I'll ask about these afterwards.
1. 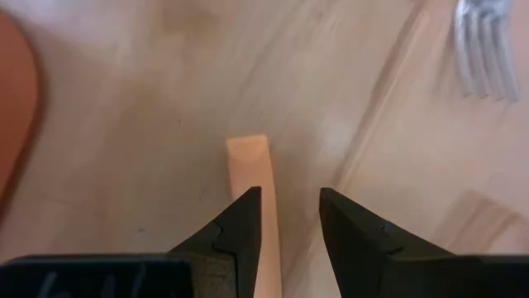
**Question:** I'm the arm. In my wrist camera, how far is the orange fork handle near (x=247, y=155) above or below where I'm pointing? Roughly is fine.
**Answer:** 1 centimeter up

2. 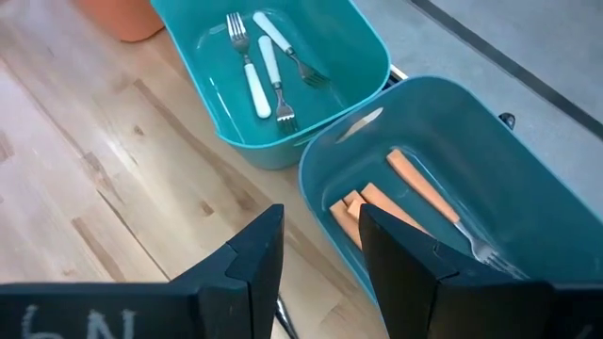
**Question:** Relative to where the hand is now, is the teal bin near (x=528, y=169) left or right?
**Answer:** right

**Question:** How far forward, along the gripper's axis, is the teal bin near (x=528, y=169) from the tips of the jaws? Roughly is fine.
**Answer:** 16 centimeters

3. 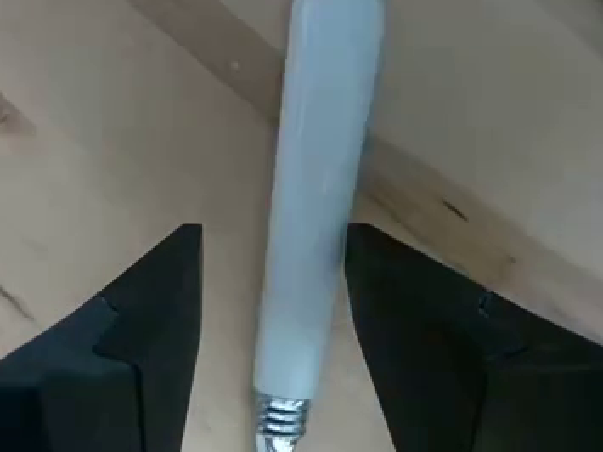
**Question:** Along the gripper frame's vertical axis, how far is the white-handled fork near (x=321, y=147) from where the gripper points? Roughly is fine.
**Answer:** 2 centimeters up

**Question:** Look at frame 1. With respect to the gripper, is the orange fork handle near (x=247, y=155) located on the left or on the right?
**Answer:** left

